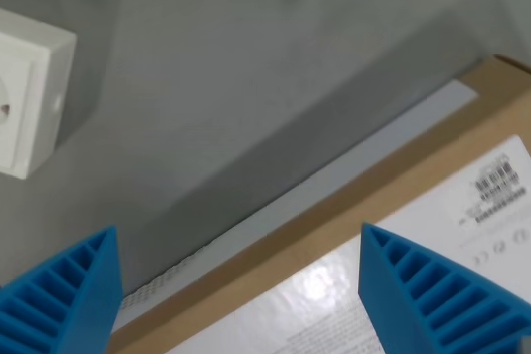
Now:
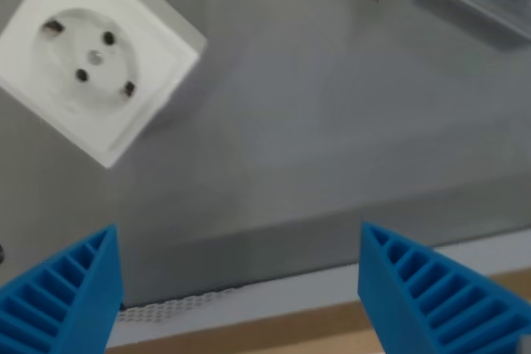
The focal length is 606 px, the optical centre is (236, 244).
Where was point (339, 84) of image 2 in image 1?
[207, 24]
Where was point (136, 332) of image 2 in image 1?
[129, 314]
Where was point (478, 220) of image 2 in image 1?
[397, 94]
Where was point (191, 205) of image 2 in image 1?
[134, 185]
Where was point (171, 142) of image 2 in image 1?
[91, 137]
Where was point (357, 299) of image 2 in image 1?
[301, 210]
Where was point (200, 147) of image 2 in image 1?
[117, 131]
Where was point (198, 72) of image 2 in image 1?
[83, 66]
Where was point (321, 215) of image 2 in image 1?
[250, 149]
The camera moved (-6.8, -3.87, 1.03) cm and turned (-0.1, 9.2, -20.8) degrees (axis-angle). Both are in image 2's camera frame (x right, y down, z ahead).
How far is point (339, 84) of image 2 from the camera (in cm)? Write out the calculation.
In image 1: (207, 24)
Lens distortion: small
With the camera's turn undone = (207, 24) rotated by (0.1, -9.2, 20.8) degrees = (192, 7)
Disparity in x = 192 - 339 = -147 px
Pixels from centre = 192 - 236 = -44 px
Depth = (focal length * move right - pixels from centre * move ahead) / disparity = (606 * (-6.8) - (-44) * 1.03) / (-147) = (-4120.8 - (-45.32)) / (-147) = -4075.48 / (-147) = 27.7 cm
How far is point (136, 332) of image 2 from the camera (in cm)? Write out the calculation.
In image 1: (129, 314)
Lens distortion: small
With the camera's turn undone = (129, 314) rotated by (0.1, -9.2, 20.8) degrees = (8, 254)
Disparity in x = 8 - 136 = -128 px
Pixels from centre = 8 - 236 = -228 px
Depth = (focal length * move right - pixels from centre * move ahead) / disparity = (606 * (-6.8) - (-228) * 1.03) / (-128) = (-4120.8 - (-234.84)) / (-128) = -3885.96 / (-128) = 30.4 cm
